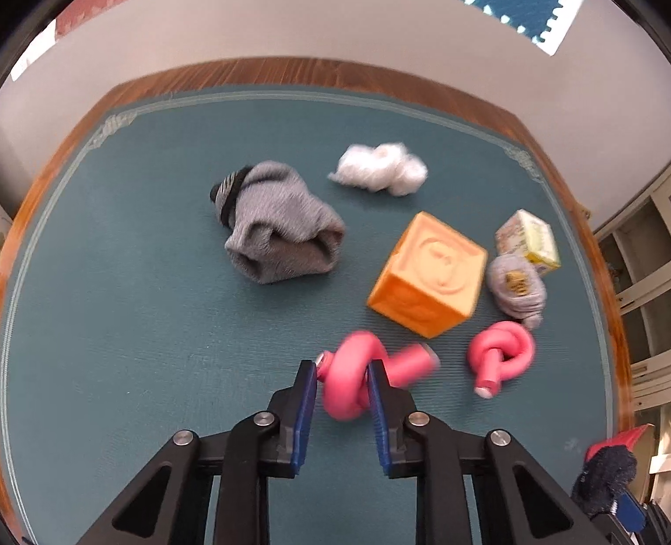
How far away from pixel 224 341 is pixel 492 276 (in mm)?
210

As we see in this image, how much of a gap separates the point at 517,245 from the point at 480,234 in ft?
0.148

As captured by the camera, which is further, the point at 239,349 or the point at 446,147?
the point at 446,147

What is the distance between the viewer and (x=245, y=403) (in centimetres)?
14.7

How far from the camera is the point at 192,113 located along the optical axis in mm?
275

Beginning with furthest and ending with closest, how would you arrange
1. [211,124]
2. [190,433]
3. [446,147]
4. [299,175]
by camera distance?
1. [446,147]
2. [211,124]
3. [299,175]
4. [190,433]

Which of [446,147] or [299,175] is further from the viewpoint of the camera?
[446,147]

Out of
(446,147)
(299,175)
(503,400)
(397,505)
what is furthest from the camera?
(446,147)

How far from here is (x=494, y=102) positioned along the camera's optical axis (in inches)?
19.05

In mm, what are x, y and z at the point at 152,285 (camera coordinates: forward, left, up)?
(170, 139, -7)

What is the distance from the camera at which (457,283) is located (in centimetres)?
14.9

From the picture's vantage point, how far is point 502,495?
3.8 centimetres

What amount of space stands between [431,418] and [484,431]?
14.0cm

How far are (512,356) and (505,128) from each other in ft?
1.620

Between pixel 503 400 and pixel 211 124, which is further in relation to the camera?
pixel 211 124

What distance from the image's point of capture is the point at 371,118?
1.016ft

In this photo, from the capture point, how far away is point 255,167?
0.169 metres

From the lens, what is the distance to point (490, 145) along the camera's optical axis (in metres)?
0.349

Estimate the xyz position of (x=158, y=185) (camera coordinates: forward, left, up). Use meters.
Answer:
(0.214, 0.173, 0.089)

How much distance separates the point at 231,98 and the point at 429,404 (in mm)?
419

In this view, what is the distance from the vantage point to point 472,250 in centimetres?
16.0

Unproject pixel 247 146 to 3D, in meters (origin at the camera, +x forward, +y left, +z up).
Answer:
(0.250, 0.091, 0.133)

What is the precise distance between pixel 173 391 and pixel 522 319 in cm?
27.7
